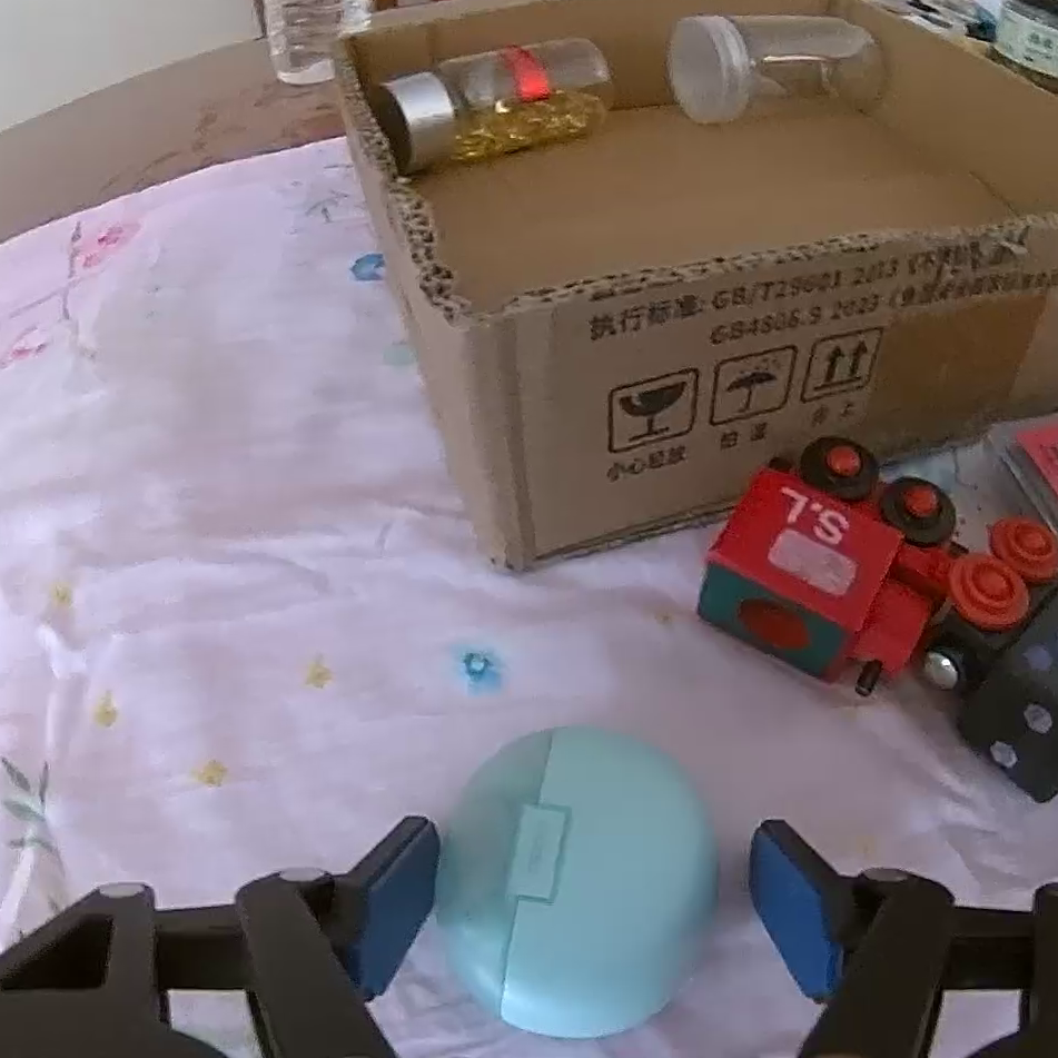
If this photo were flipped top-to-bottom, would the red toy train be to the right or left of the dark dice block at 1052,686?

left

One person says the dark dice block at 1052,686 is left of the capsule bottle at 495,105 in the camera view; another says right. Which word did the mistaken person use: left or right?

left

If a robot misplaced the red toy train onto the capsule bottle at 495,105's location, which direction in the image fixes it, left or right?

right

